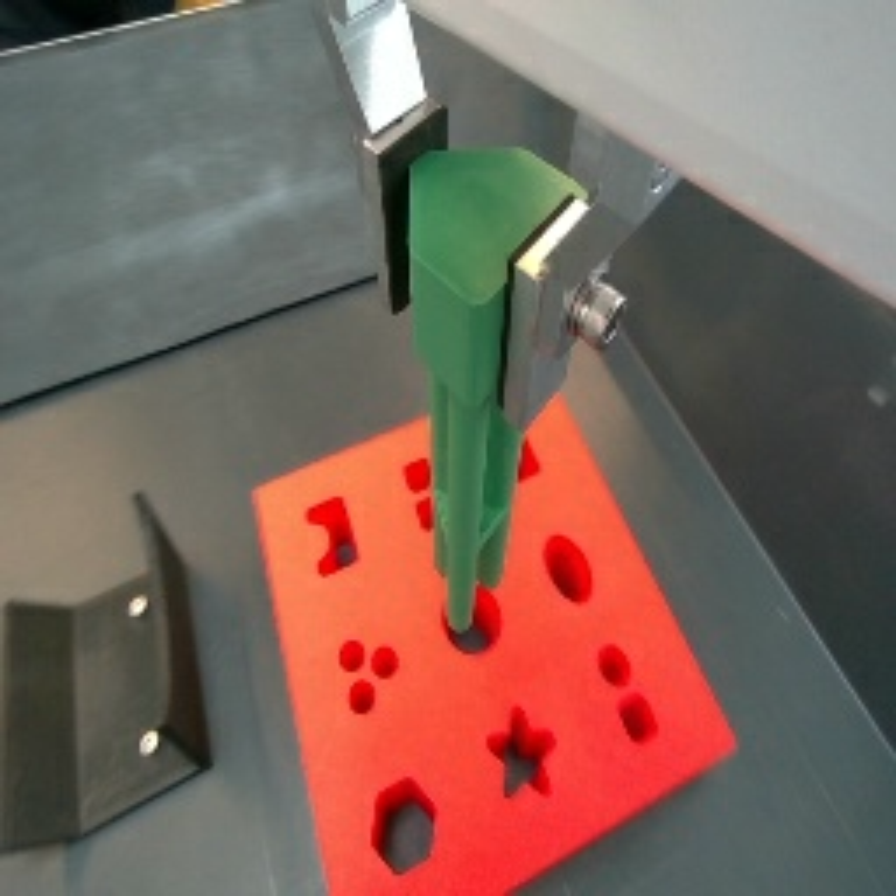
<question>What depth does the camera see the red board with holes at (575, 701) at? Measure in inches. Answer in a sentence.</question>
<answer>The depth of the red board with holes at (575, 701) is 12.4 in.</answer>
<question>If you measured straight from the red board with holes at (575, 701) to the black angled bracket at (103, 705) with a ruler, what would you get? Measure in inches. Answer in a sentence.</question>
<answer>The 3D distance between the red board with holes at (575, 701) and the black angled bracket at (103, 705) comes to 11.9 in.</answer>
